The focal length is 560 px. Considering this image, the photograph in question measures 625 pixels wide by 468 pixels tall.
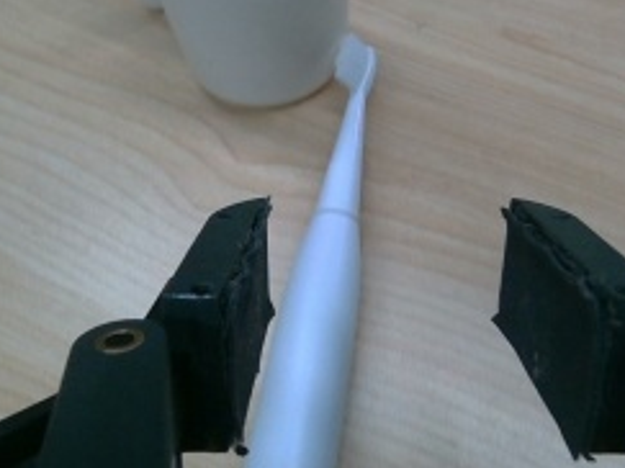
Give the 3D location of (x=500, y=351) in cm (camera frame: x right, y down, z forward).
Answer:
(6.0, 3.7, 17.6)

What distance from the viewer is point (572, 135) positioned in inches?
8.20

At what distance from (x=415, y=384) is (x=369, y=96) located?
0.115m

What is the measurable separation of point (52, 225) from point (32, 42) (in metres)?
0.105

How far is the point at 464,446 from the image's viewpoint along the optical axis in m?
0.165

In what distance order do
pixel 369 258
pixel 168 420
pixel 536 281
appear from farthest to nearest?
pixel 369 258, pixel 536 281, pixel 168 420

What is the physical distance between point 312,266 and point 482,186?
0.073m

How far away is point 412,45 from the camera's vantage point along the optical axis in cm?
23.8

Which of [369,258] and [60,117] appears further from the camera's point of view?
[60,117]

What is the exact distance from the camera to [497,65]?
22.8 centimetres

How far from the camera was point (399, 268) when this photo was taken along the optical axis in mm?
192

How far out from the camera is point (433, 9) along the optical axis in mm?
247

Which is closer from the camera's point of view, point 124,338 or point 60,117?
point 124,338

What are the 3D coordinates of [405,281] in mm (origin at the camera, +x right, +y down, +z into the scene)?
(32, 16, 190)

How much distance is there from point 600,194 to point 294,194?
11.1 cm

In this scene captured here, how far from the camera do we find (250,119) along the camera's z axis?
0.229 meters

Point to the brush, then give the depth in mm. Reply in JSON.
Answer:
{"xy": [330, 284], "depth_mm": 172}

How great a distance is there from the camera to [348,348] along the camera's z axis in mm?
168
